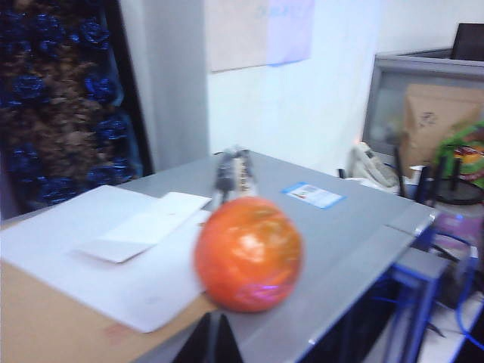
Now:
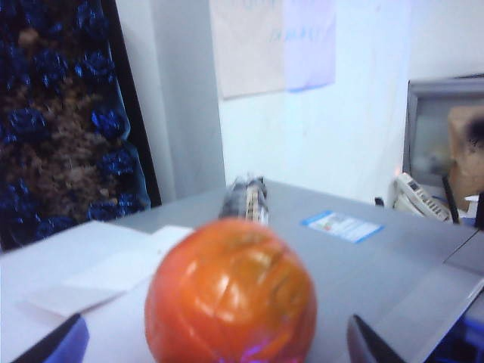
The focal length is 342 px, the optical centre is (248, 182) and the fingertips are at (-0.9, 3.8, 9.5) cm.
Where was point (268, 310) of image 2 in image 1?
[279, 255]
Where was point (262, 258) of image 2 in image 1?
[274, 225]
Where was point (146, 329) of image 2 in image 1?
[195, 267]
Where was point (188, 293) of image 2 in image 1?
[229, 246]
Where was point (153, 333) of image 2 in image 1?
[204, 269]
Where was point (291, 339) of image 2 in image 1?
[292, 273]
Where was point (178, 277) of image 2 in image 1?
[221, 236]
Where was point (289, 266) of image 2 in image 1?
[291, 230]
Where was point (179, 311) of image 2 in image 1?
[224, 256]
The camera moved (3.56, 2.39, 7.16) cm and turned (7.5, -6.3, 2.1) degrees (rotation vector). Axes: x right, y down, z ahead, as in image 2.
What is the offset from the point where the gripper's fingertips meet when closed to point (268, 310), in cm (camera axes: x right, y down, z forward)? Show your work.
In image 1: (279, 255)
Lens distortion: small
With the camera's turn undone = (279, 255) rotated by (-7.5, 6.3, -2.1) degrees = (323, 303)
Disparity in x = 323 - 268 = 55 px
Pixels from centre = 323 - 248 = 75 px
Depth = (focal length * move right - pixels from centre * move ahead) / disparity = (342 * 3.56 - 75 * 7.16) / 55 = (1217.52 - 537) / 55 = 680.52 / 55 = 12.4 cm
Right of the camera = (x - centre x) * depth / focal length = (268 - 248) * 12.4 / 342 = 0.7 cm
Down from the camera = (y - centre y) * depth / focal length = (310 - 182) * 12.4 / 342 = 4.6 cm
From the fingertips = (right, down, depth) - fingertips = (0.7, 4.6, 12.4) - (-0.9, 3.8, 9.5) = (1.6, 0.8, 2.9) cm
Between the fingers? no
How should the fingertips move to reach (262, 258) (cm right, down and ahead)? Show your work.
In image 1: (274, 225)
Lens distortion: small
With the camera's turn undone = (274, 225) rotated by (-7.5, 6.3, -2.1) degrees = (316, 271)
Disparity in x = 316 - 262 = 54 px
Pixels from centre = 316 - 248 = 68 px
Depth = (focal length * move right - pixels from centre * move ahead) / disparity = (342 * 3.56 - 68 * 7.16) / 54 = (1217.52 - 486.88) / 54 = 730.64 / 54 = 13.5 cm
Right of the camera = (x - centre x) * depth / focal length = (262 - 248) * 13.5 / 342 = 0.6 cm
Down from the camera = (y - centre y) * depth / focal length = (258 - 182) * 13.5 / 342 = 3.0 cm
From the fingertips = (right, down, depth) - fingertips = (0.6, 3.0, 13.5) - (-0.9, 3.8, 9.5) = (1.5, -0.8, 4.0) cm
Between the fingers? no
